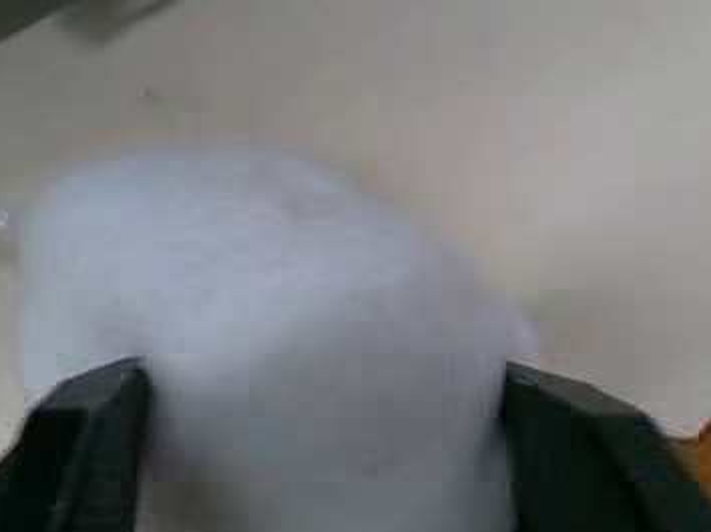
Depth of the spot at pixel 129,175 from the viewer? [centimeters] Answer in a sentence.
The camera sees the spot at pixel 129,175 at a depth of 11.4 cm.
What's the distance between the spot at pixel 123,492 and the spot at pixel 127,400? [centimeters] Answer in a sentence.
The spot at pixel 123,492 and the spot at pixel 127,400 sit about 0.9 cm from each other.
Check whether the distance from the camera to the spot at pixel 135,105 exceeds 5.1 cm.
yes
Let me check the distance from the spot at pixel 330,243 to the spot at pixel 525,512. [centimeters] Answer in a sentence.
Measured point to point, the spot at pixel 330,243 and the spot at pixel 525,512 are 3.7 cm apart.
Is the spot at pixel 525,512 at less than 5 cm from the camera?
no
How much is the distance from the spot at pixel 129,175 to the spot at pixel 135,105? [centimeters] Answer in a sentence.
The estimated distance from the spot at pixel 135,105 to the spot at pixel 129,175 is 1.6 cm.
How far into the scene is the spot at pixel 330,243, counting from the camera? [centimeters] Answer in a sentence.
In camera coordinates, the spot at pixel 330,243 has a depth of 9.3 cm.
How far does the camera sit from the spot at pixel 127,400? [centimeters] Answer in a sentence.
Seen from the camera, the spot at pixel 127,400 lies at a depth of 7.7 cm.
